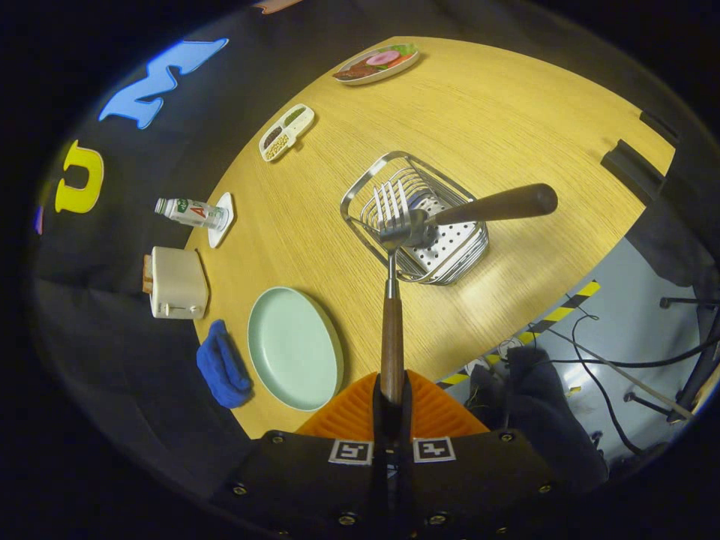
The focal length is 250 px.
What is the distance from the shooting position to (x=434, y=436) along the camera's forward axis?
67 mm

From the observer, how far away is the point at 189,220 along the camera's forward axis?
1.510 feet

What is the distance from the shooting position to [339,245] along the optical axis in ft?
1.004

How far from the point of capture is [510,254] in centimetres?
18.3

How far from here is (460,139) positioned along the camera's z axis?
221 mm

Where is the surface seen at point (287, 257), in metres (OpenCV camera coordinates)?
(-0.113, -0.022, 0.370)

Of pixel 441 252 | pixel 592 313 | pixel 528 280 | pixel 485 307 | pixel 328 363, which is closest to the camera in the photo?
pixel 528 280

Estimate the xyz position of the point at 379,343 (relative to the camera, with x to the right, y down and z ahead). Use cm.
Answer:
(1.9, 9.1, 25.5)

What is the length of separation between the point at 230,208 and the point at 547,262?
0.630m

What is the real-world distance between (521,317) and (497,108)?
272 mm

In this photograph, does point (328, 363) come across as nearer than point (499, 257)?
No

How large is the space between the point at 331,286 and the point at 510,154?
0.886 ft

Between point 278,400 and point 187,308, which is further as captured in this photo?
point 187,308

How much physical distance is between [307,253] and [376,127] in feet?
0.766

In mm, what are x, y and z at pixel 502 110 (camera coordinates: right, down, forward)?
(154, -219, 191)

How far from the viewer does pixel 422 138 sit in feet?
0.825

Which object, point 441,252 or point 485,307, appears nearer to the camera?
point 485,307

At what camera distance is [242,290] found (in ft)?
1.485

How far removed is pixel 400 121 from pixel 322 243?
0.221m

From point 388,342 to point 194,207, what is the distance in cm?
57.0

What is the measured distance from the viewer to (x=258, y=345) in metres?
0.363

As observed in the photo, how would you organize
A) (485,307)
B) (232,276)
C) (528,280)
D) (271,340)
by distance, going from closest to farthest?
(528,280), (485,307), (271,340), (232,276)

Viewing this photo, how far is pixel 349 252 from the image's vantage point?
11.60 inches
